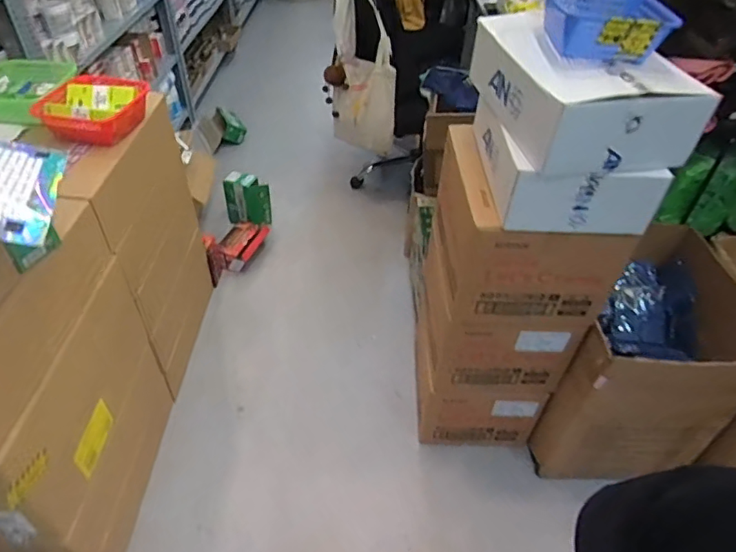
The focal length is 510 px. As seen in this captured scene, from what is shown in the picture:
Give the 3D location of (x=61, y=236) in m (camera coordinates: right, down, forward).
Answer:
(-0.590, -0.075, 0.959)

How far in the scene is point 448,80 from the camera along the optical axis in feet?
5.730

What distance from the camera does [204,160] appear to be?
217.9cm

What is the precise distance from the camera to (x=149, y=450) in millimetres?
1429

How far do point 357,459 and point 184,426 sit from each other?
20.94 inches

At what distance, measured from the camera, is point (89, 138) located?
117.7cm

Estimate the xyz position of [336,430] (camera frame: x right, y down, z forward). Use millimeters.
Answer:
(-99, 483, 1589)

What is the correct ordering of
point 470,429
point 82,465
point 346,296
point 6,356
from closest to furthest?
point 6,356
point 82,465
point 470,429
point 346,296

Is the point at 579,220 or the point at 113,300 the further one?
the point at 113,300

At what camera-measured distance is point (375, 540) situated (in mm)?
1356

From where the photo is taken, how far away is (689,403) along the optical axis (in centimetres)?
121.1

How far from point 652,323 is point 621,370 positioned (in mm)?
429

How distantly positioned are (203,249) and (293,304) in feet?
1.320

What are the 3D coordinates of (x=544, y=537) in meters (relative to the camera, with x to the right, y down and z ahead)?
(0.471, 0.698, 1.377)

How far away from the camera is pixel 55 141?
4.141ft

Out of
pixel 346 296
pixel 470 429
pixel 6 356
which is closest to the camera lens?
pixel 6 356

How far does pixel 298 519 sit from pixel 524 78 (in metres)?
1.210

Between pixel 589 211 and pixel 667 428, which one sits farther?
pixel 667 428

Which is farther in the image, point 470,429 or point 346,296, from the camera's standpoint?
point 346,296

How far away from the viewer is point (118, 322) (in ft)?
4.028

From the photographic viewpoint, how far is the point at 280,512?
1389mm

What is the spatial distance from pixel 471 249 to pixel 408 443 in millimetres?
756

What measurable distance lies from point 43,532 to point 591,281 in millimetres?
1234
